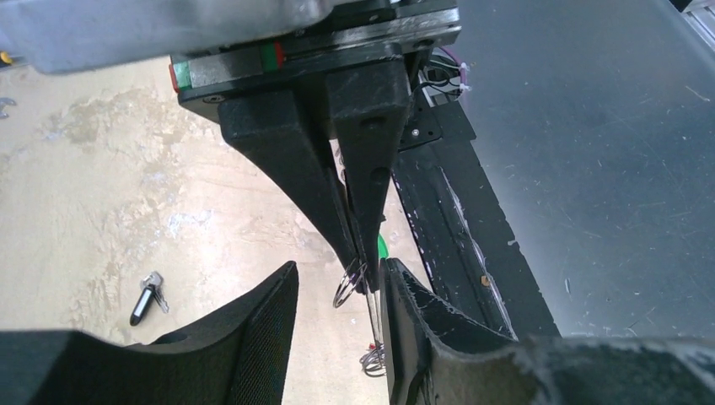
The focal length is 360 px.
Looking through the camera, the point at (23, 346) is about 3.2 cm away.
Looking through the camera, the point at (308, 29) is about 9.1 cm away.
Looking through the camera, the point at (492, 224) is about 43.6 cm away.
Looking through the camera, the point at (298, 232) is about 44.8 cm away.
